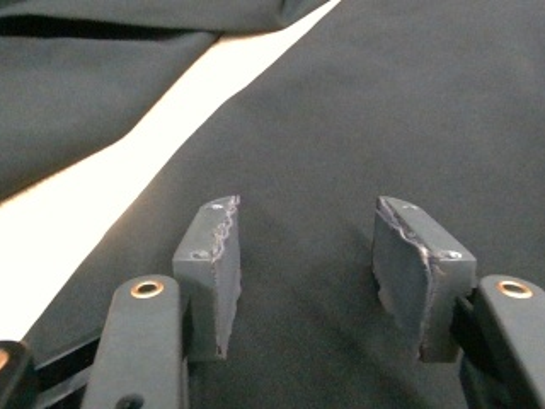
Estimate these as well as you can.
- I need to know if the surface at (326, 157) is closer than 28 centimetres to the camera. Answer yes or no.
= yes
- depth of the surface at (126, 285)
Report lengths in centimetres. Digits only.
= 6.9
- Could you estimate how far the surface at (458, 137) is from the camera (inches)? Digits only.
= 6.5
